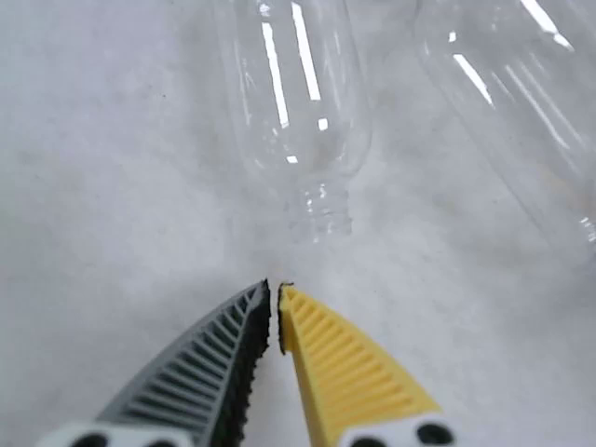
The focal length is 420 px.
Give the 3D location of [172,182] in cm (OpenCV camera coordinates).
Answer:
(-4.8, -1.7, 15.9)

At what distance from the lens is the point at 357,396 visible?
88 mm

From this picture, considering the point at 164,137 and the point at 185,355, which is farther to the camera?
the point at 164,137

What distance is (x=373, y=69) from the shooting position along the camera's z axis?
16.3 centimetres

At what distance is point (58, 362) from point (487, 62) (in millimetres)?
190

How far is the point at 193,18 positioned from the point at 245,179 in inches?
2.66

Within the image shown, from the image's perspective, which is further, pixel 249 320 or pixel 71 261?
pixel 71 261

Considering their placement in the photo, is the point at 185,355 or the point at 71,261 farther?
the point at 71,261

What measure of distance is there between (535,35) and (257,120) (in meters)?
0.107

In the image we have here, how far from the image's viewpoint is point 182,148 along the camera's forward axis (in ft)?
0.528

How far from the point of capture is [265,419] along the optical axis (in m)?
0.142

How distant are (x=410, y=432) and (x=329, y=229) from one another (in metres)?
0.086

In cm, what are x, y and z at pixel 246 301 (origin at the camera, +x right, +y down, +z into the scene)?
(-1.5, 2.1, 11.9)

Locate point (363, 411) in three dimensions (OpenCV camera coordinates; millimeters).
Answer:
(13, 37, 84)

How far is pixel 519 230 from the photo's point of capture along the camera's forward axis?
0.148 meters

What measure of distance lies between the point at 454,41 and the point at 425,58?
0.012 m

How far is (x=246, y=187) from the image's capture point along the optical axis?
0.513ft

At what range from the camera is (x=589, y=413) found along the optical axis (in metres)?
0.138

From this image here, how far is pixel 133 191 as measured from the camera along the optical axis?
16.0cm

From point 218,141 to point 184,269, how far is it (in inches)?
1.96

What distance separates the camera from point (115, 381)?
0.488 feet
